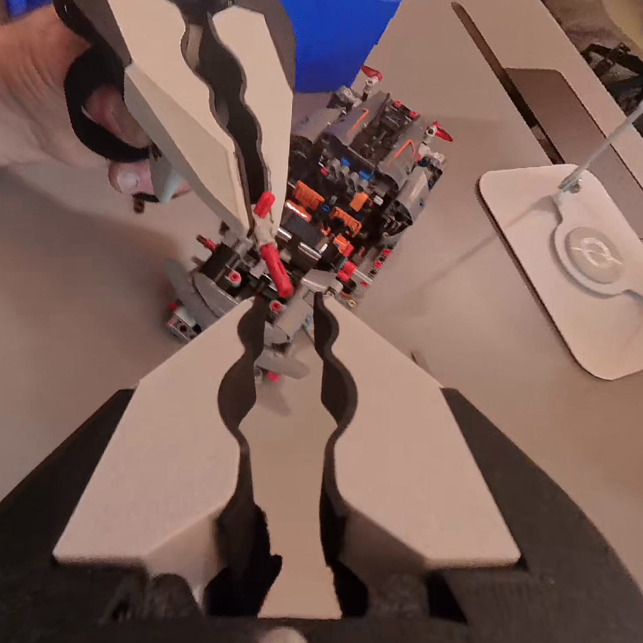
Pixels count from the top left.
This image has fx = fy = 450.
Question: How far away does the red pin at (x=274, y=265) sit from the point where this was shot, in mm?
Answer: Roughly 143 mm

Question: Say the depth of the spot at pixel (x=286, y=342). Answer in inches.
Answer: Roughly 11.2 in

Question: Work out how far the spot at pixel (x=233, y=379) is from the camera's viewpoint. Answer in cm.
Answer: Roughly 9.7 cm

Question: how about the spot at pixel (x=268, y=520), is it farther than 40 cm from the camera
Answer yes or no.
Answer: No

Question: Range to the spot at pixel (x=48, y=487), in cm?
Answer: Roughly 6.8 cm

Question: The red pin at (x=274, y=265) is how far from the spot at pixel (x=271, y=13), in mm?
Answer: Roughly 123 mm

